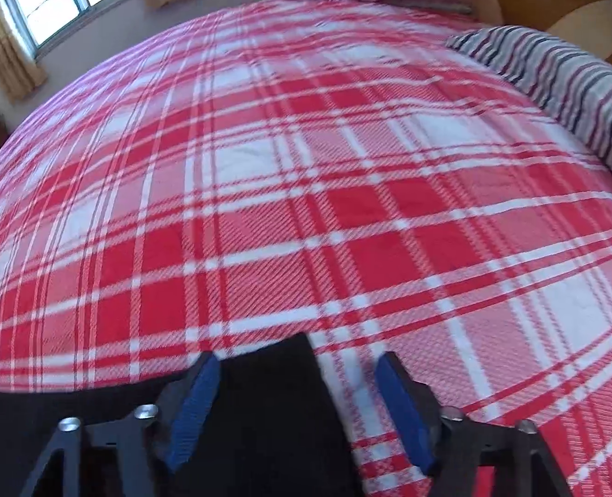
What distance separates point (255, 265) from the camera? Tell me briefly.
Close to 0.152 metres.

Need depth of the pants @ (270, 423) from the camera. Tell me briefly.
0.101 metres or so.

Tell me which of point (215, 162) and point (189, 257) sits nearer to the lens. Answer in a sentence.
It's point (189, 257).

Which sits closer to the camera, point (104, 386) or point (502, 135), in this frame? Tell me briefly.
Point (104, 386).

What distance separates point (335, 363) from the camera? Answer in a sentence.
The camera is 0.118 metres from point (335, 363).

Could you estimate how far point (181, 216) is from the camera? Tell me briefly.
0.178 metres, roughly.

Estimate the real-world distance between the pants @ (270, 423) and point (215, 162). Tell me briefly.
Best guess: 0.181 metres.

